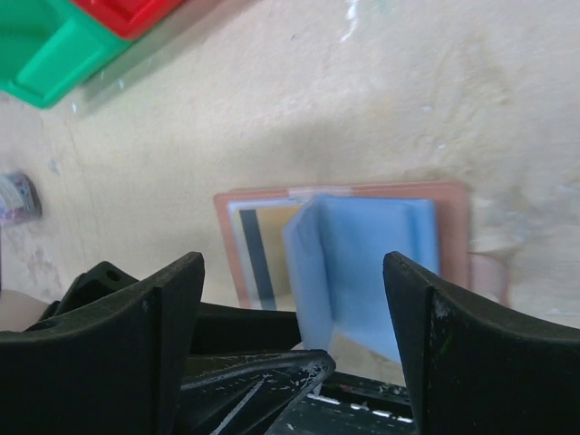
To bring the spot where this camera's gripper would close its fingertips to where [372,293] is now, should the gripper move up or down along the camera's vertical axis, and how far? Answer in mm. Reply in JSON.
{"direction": "down", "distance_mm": 24}

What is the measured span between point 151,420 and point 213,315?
0.088 m

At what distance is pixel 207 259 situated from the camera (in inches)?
11.35

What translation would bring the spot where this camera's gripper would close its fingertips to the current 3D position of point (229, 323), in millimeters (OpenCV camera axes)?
(-34, 37, 37)

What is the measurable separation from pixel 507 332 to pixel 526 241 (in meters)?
0.124

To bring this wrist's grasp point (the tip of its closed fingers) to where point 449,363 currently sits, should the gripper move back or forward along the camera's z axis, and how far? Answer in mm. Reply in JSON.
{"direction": "back", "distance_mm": 63}

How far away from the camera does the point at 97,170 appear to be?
12.63 inches

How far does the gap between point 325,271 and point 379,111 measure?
0.313ft

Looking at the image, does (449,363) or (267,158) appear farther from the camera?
(267,158)

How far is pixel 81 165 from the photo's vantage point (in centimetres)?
33.0

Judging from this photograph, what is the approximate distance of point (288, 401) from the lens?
0.553 ft

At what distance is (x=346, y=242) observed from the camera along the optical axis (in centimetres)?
20.1

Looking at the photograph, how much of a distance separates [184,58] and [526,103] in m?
0.197

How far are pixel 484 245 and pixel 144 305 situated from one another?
0.529 ft

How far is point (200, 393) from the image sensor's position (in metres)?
0.151

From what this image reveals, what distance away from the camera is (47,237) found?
1.368ft

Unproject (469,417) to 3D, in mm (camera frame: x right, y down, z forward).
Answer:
(39, 43, 78)

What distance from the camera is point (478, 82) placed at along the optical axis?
0.156 m

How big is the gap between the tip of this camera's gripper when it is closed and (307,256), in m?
0.050

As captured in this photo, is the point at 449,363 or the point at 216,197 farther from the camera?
the point at 216,197

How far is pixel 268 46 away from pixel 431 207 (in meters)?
0.125

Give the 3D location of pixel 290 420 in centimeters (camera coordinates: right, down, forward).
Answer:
(-0.5, 17.1, 30.5)

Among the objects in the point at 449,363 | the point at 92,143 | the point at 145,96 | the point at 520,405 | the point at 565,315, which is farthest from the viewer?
the point at 92,143

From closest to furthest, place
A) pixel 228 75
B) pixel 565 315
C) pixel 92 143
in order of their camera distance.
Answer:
pixel 565 315 → pixel 228 75 → pixel 92 143

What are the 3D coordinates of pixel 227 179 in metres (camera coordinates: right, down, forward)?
(-0.047, -0.030, 0.248)

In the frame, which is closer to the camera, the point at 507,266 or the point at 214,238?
the point at 507,266

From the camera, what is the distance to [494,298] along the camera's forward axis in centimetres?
18.6
